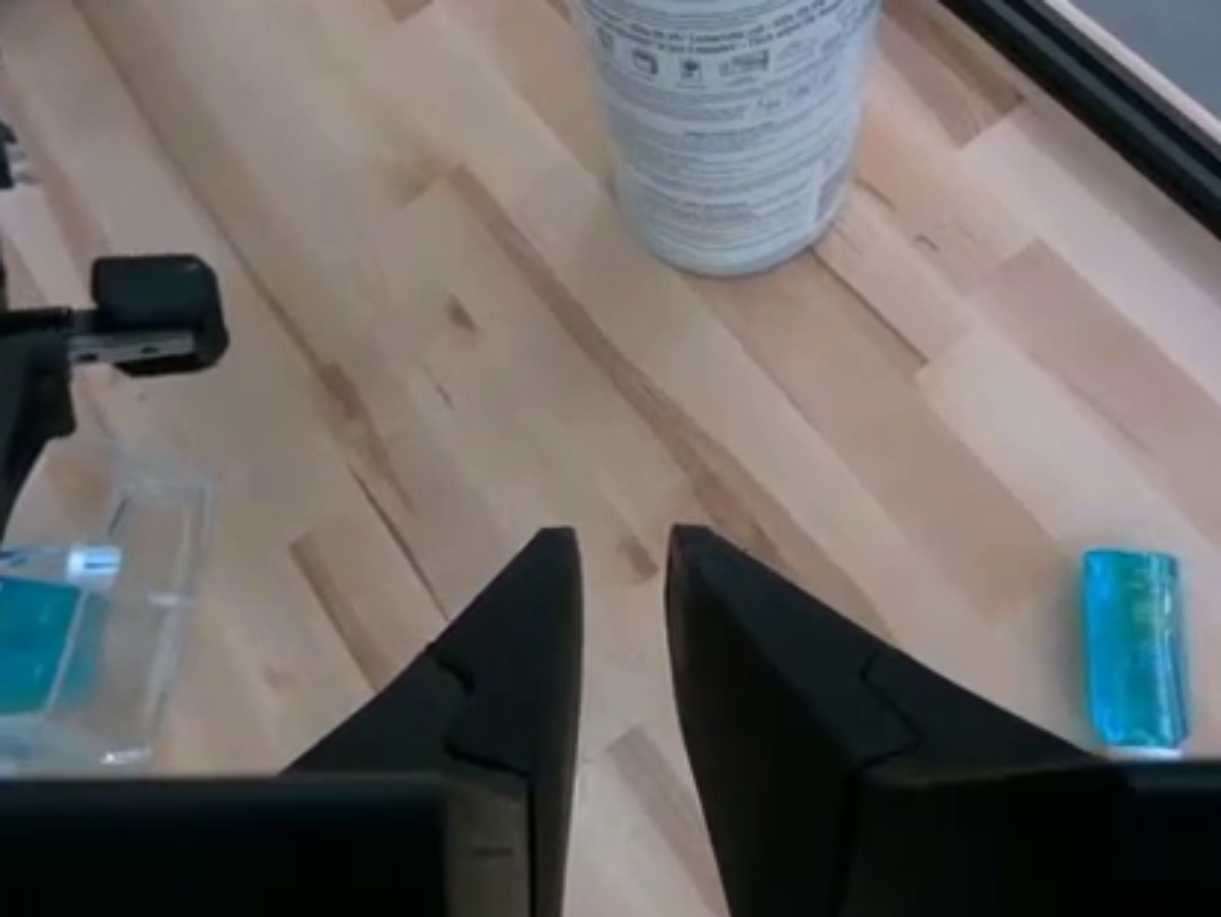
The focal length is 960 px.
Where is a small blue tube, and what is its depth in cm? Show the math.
Location: (1131, 647)
Endpoints: (1082, 655), (1188, 650)
Apparent size = √((1188 − 1082)² + (655 − 650)²) = 106 px
Real size ≈ 3.6 cm
Distance from the camera = focal length × real size / apparent size = 960 × 3.6 / 106 = 32.6 cm
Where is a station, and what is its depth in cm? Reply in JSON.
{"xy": [57, 641], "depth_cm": 40.3}
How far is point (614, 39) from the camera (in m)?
0.30
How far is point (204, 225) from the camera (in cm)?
50.6
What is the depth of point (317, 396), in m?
0.46
